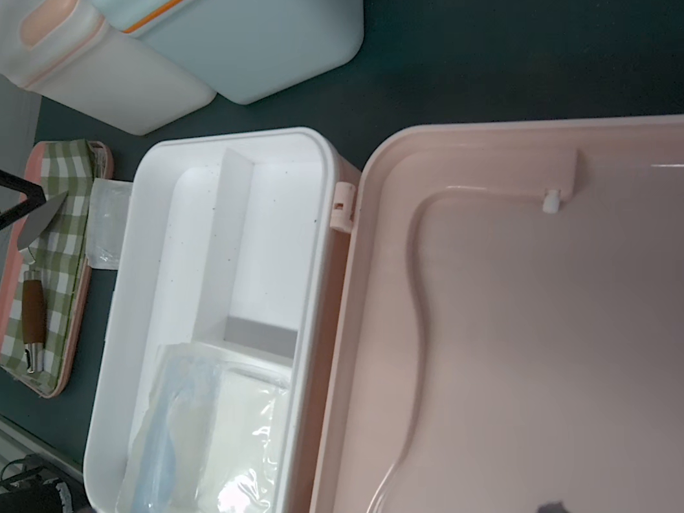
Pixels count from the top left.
Guess how far pixel <151, 109> is from the lens.
Answer:
The camera is 460 millimetres from pixel <151, 109>.
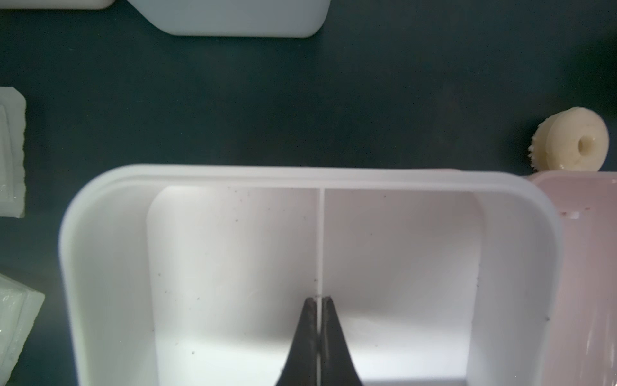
Guess how far pixel <543, 105> is from the lens.
Answer:
The camera is 230 millimetres from pixel <543, 105>.
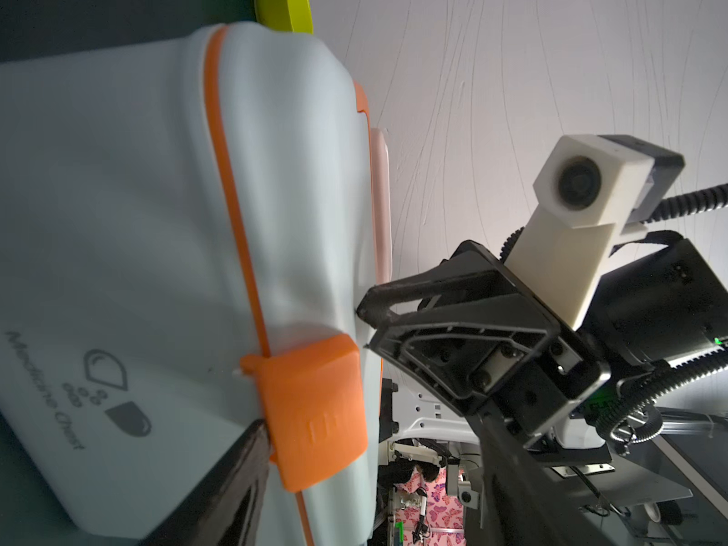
Guess how far pixel <280, 181> is from the lens.
Answer:
The camera is 80 millimetres from pixel <280, 181>.
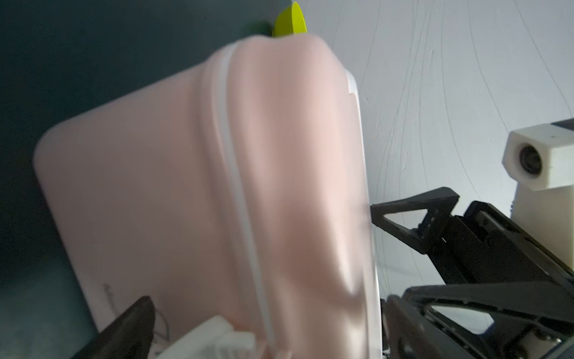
Guess how far pixel <43, 103> is from the lens.
Answer:
The camera is 117 millimetres from pixel <43, 103>.
